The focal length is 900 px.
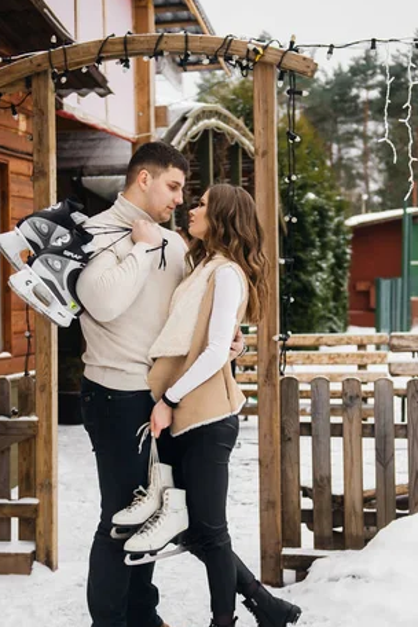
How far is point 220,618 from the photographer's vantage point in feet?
12.7

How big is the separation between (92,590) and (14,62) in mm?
3410

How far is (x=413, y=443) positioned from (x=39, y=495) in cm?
225

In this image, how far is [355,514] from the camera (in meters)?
5.29

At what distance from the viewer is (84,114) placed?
9816 mm

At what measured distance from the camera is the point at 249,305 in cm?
407

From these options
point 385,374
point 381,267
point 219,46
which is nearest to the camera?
point 219,46

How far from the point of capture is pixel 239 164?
16698 mm

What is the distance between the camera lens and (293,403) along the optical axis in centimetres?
524

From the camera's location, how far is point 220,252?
13.0 ft

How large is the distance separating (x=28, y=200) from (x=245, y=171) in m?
10.3

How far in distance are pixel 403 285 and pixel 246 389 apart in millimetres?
10992

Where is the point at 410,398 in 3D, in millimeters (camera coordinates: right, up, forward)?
(1181, -496, 5288)

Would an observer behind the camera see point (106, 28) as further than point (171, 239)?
Yes

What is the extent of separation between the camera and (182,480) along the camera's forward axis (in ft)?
12.8

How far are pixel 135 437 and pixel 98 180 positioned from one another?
865 centimetres

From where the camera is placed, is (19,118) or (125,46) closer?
(125,46)

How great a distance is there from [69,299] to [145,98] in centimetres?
967

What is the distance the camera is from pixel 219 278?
3.78 meters

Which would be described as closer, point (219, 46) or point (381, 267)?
point (219, 46)

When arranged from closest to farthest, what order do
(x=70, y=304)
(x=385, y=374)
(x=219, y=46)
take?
(x=70, y=304) < (x=219, y=46) < (x=385, y=374)

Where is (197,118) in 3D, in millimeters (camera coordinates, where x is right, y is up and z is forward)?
(-180, 2974, 13783)

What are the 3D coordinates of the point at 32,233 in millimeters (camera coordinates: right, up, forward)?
(-766, 349, 3884)
